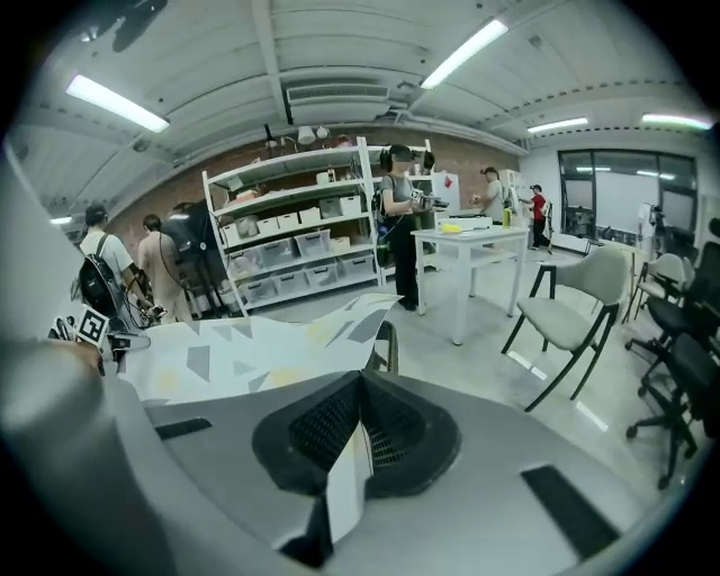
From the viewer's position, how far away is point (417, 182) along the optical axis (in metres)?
2.17

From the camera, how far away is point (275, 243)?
1823 mm

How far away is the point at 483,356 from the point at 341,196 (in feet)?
8.70

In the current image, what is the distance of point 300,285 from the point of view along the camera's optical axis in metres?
2.17

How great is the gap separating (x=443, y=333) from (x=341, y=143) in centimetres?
243.9

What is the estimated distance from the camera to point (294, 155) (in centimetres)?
160.5

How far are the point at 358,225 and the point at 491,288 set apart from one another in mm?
2114

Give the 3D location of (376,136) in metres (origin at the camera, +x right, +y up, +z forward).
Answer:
(0.268, 2.553, 2.231)

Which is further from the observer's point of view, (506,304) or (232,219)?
(232,219)

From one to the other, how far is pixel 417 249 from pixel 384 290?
959mm

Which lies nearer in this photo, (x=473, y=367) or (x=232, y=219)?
(x=473, y=367)

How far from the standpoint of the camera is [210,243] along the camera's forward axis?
178.7 centimetres

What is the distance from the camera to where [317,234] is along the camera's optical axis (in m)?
1.87

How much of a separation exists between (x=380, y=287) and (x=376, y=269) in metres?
0.26

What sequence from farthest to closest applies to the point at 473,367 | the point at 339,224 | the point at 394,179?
the point at 339,224, the point at 394,179, the point at 473,367

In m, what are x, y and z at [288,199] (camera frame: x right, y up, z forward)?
(-1.024, 1.316, 2.164)

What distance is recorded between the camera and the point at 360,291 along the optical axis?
2321mm

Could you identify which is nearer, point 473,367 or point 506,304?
point 473,367

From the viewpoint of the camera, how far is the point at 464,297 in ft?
3.35

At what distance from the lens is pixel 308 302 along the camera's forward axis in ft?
7.38

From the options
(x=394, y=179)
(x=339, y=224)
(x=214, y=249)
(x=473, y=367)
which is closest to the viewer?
(x=473, y=367)

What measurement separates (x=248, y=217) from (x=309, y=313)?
4.481ft

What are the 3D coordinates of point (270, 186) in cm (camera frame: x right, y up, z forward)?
(-133.7, 157.4, 213.7)
